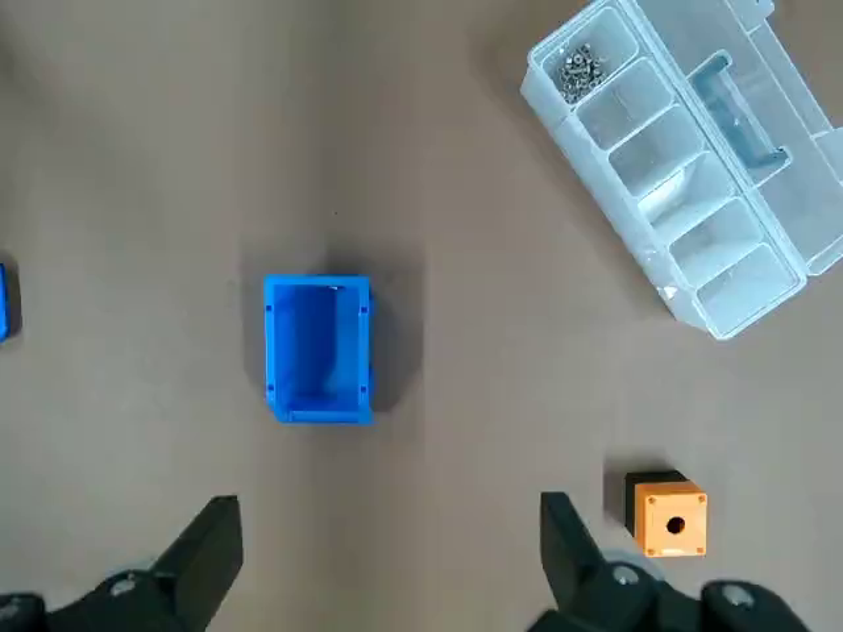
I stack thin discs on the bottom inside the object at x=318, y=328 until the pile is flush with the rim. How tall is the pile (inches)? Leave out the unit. 3.2
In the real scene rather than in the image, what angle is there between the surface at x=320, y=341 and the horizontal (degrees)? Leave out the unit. 4
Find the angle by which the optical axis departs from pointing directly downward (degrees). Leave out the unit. 7
